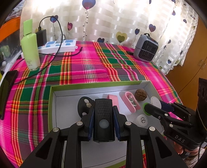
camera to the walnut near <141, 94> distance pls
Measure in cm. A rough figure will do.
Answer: 17
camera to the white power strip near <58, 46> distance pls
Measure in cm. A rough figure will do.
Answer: 23
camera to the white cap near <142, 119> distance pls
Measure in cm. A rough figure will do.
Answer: 14
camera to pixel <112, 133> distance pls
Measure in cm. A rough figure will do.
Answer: 9
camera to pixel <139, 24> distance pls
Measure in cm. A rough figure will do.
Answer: 34
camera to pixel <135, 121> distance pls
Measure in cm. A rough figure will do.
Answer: 14
